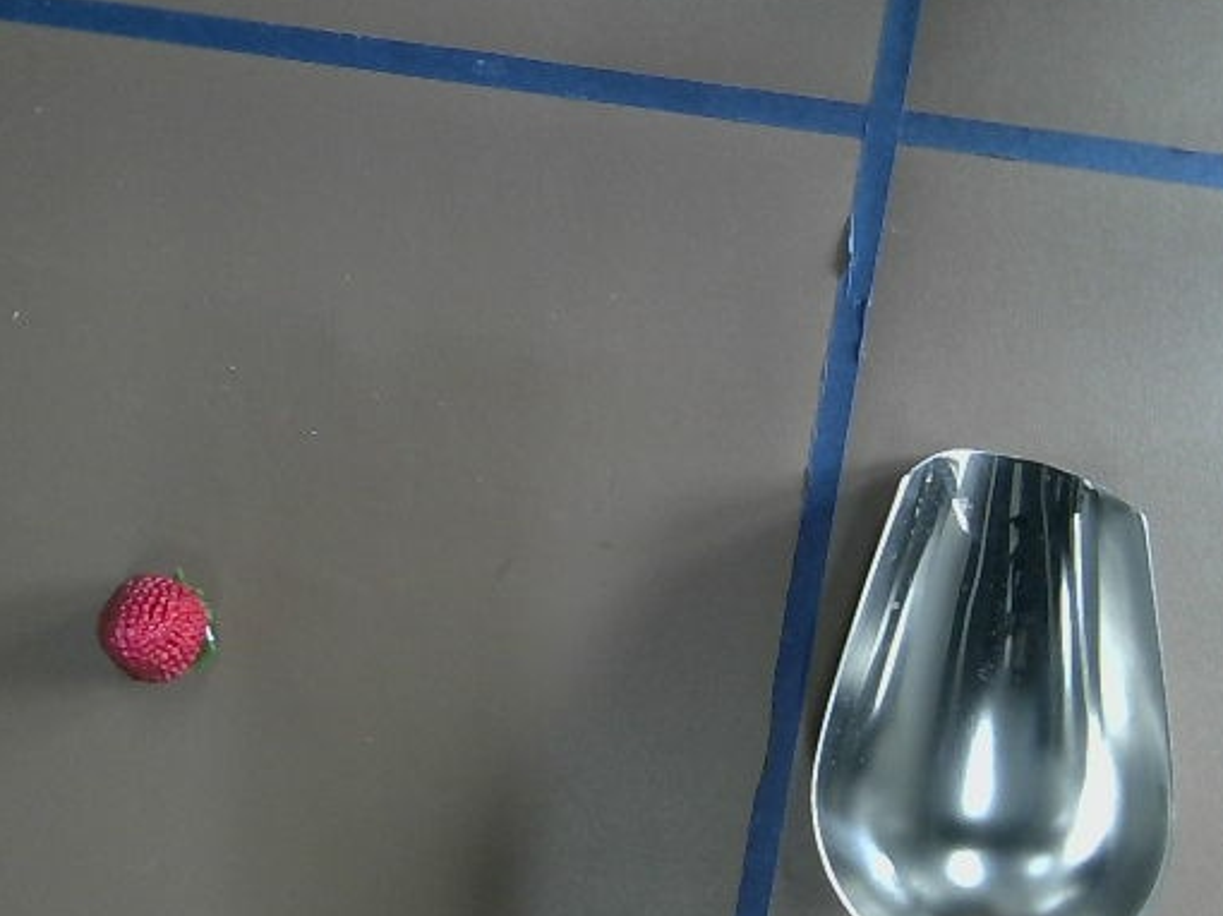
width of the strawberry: 3.3 cm
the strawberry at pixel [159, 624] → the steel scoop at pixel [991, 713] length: 24.2 cm
